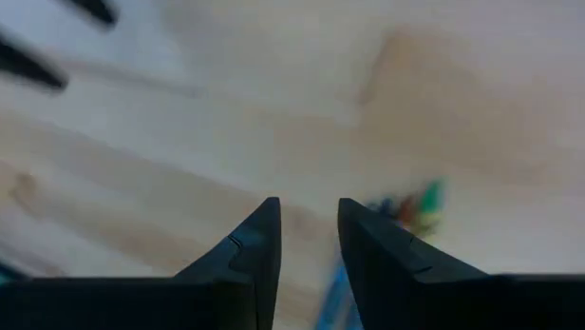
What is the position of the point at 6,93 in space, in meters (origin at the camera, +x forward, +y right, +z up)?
(0.195, -0.187, 0.047)

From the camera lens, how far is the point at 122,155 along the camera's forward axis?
180 millimetres

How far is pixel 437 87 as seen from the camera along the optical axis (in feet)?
0.397

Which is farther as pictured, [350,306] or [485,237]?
[350,306]

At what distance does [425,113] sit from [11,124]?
0.256 m

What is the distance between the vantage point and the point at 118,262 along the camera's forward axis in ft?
0.696

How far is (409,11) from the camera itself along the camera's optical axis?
0.116m

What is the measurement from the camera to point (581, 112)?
0.110 m

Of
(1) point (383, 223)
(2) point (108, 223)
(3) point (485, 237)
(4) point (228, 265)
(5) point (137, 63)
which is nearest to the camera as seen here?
(4) point (228, 265)

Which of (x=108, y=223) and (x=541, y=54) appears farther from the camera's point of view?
(x=108, y=223)

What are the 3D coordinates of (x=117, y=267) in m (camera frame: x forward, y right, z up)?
(0.214, -0.124, -0.073)

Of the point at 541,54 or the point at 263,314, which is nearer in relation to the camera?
the point at 263,314

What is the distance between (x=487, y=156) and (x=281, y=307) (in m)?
0.133

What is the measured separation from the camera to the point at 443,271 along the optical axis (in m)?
0.060

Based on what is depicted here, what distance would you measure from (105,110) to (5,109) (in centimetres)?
8.9

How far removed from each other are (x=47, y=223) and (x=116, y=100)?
129 millimetres

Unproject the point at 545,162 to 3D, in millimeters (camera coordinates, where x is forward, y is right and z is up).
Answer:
(118, 97, 1)

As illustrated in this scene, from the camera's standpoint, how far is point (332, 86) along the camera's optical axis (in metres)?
0.132

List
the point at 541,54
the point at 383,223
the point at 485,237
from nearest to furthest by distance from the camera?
the point at 383,223, the point at 541,54, the point at 485,237

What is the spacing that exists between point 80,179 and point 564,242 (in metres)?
0.261

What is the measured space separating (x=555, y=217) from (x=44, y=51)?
26.9cm

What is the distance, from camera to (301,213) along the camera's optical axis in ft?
0.512

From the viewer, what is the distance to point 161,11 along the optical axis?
145 millimetres
